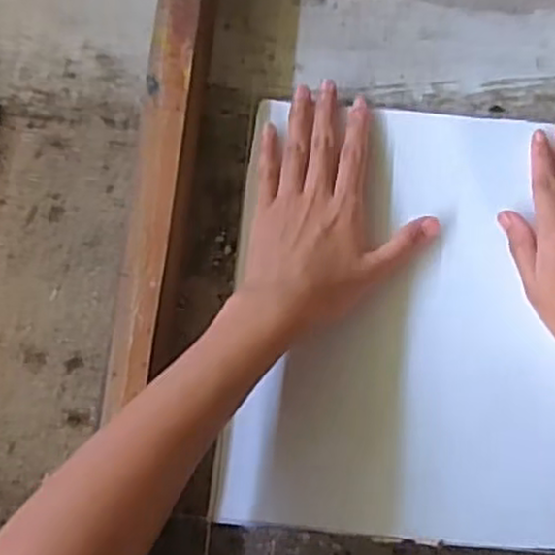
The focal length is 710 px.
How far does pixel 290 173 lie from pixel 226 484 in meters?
0.196

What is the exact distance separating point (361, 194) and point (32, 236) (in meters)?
0.216

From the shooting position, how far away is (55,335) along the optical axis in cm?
47.1

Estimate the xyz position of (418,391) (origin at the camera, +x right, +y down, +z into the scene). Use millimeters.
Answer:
(87, 71, 425)

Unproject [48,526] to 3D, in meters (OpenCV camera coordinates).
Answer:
(-0.096, 0.107, 0.308)

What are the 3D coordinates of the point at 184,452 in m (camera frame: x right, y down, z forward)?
(-0.044, 0.086, 0.347)

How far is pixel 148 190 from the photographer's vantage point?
1.437ft

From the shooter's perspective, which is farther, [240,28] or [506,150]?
[240,28]

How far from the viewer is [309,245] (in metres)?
0.422

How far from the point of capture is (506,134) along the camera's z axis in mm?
456

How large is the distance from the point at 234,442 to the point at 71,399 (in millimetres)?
109

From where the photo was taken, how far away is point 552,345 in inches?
16.51

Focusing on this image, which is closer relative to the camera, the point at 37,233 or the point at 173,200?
the point at 173,200

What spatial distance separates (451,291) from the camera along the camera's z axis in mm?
437

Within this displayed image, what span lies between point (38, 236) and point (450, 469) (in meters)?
0.303

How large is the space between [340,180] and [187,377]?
0.166 m

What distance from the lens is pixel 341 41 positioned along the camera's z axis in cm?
50.8

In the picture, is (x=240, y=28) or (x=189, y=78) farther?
(x=240, y=28)

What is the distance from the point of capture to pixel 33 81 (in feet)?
1.709

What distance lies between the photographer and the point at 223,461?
16.80 inches

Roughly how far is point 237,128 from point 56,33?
0.480 ft
